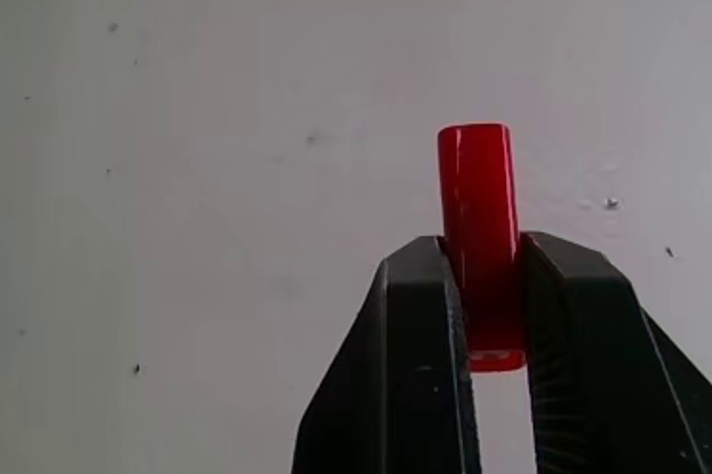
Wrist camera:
From the lens, the small red plastic cap at column 476, row 151 is about 10.4 cm away.
The estimate for the length of the small red plastic cap at column 476, row 151 is 3.4 cm.
